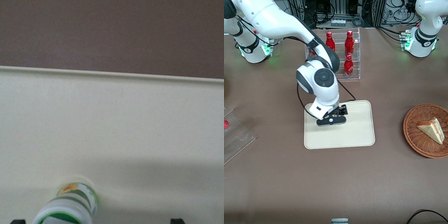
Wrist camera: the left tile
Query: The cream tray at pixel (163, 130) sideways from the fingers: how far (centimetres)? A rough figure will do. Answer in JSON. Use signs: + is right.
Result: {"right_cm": 7}
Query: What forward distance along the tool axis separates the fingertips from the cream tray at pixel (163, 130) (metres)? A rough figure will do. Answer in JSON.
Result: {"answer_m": 0.14}
